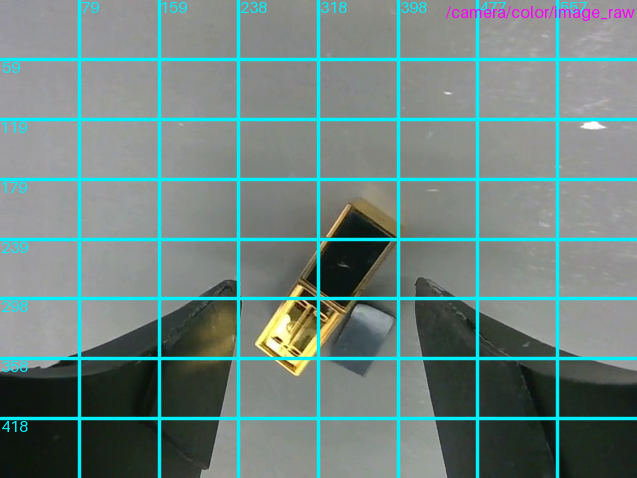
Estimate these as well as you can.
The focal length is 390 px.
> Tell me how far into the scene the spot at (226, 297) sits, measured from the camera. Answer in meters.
Estimated at 0.131 m.
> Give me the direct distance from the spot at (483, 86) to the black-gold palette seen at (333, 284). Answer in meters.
It comes to 0.095 m.
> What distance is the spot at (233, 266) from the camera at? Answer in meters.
It's roughly 0.187 m from the lens.
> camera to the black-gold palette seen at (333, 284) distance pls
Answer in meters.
0.158 m from the camera.
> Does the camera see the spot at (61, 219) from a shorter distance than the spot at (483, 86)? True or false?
False
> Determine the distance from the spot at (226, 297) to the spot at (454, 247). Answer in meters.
They're about 0.092 m apart.
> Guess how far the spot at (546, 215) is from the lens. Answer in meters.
Maybe 0.147 m.
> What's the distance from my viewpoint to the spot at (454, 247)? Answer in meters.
The spot at (454, 247) sits about 0.158 m away.
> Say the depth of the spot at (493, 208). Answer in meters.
Roughly 0.152 m.
